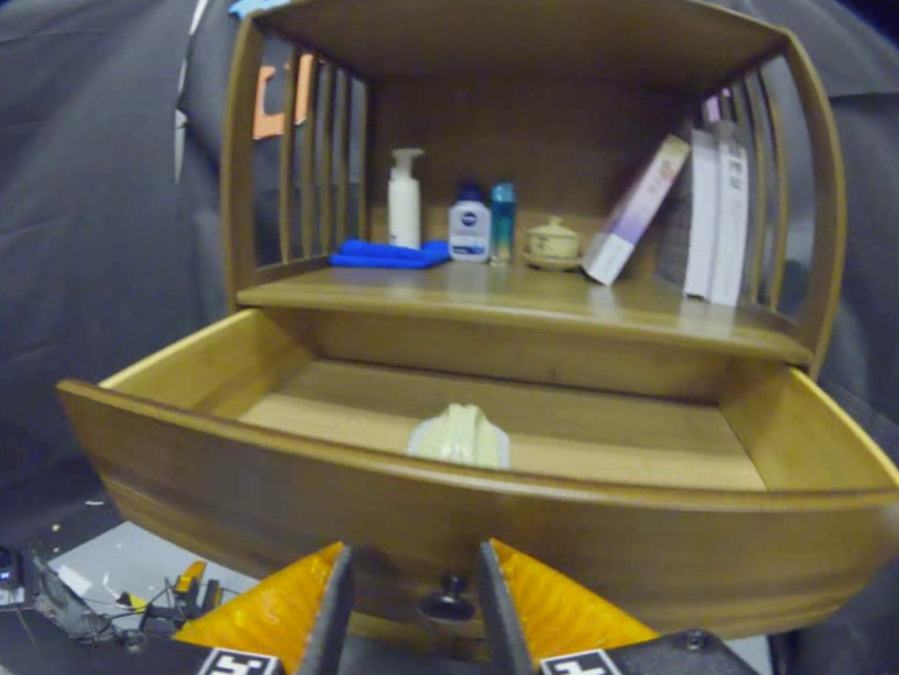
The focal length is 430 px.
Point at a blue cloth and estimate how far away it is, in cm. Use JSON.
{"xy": [391, 254], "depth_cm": 53.1}
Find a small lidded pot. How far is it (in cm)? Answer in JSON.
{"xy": [553, 242], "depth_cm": 52.1}
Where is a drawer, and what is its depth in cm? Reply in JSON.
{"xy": [302, 499], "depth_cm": 16.8}
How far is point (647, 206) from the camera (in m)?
0.40
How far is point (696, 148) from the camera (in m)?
0.34
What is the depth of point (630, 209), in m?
0.41
